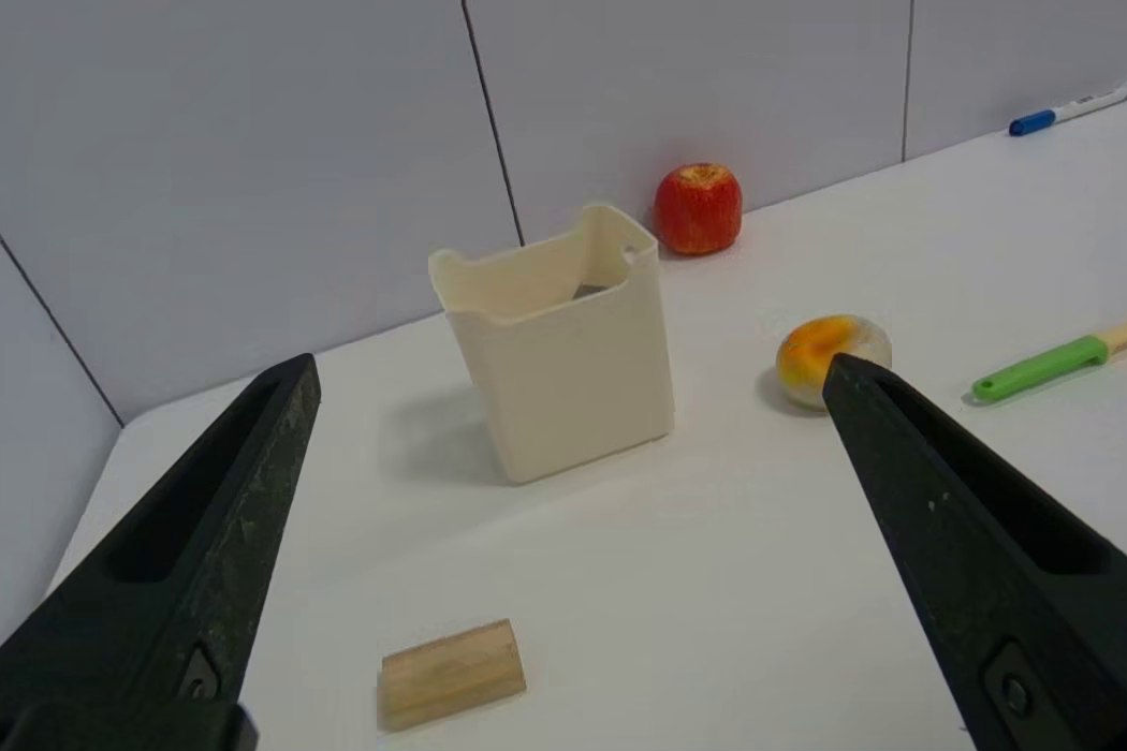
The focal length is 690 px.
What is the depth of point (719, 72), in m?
0.609
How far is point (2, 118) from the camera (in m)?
0.500
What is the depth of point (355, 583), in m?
0.392
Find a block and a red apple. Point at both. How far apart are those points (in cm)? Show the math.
Block: pixel (458, 672), depth ≈ 30.7 cm
Red apple: pixel (698, 207), depth ≈ 59.4 cm
Difference across the image ≈ 33.7 cm
Depth difference = 59.4 - 30.7 = 28.7 cm
Straight-line distance = √(difference across the image² + depth difference²) = √(33.7² + 28.7²) = 44.3 cm
